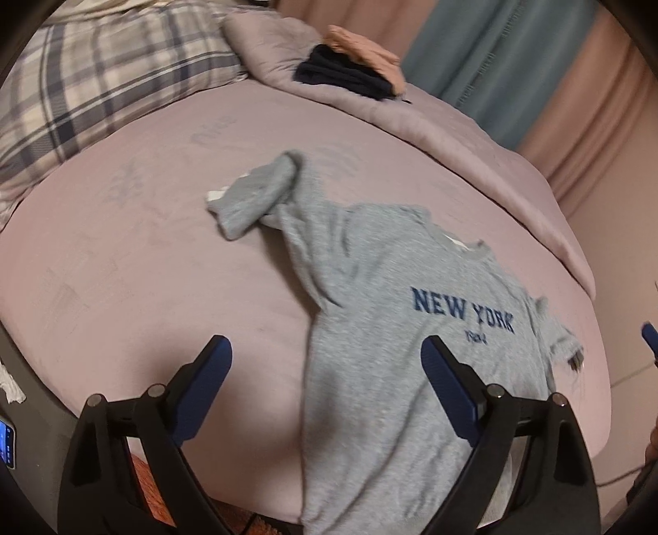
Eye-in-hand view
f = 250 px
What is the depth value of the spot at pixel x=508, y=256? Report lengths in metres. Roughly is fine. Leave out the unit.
0.46

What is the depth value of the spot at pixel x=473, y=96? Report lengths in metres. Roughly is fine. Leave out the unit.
0.95

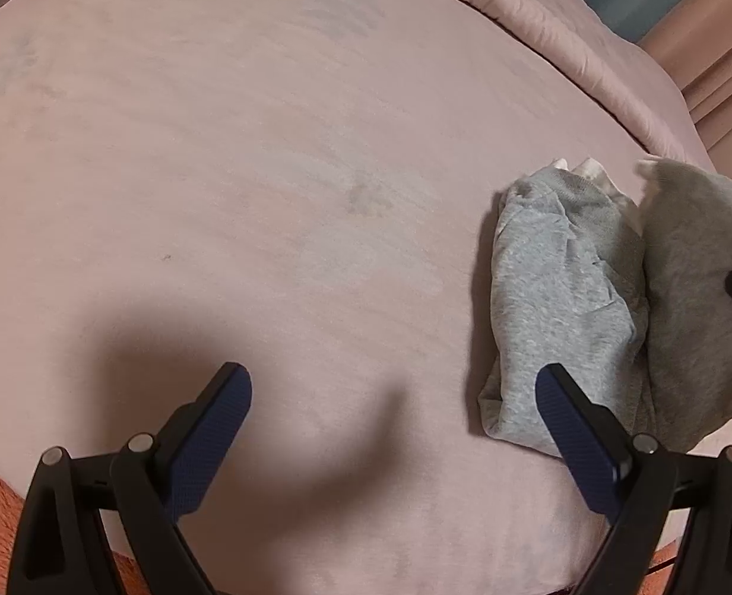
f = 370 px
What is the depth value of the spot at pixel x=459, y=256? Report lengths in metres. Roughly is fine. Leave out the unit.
0.24

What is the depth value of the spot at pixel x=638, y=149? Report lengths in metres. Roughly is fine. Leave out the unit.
0.53

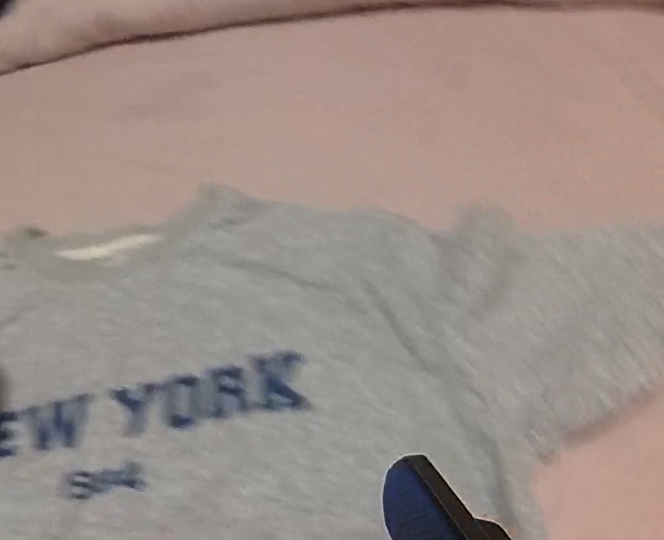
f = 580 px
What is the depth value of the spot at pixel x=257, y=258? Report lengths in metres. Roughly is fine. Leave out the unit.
0.35

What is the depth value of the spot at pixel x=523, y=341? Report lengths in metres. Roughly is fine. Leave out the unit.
0.31

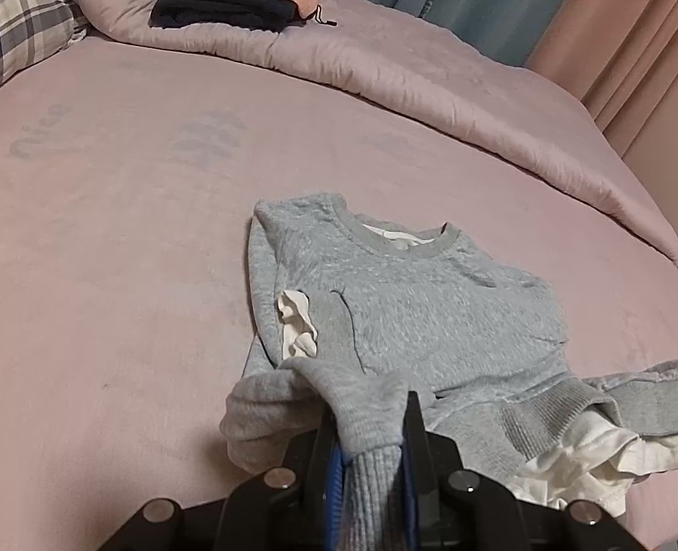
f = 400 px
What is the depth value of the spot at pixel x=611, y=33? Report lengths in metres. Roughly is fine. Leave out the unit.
1.10

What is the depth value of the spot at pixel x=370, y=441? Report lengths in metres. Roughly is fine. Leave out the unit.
0.09

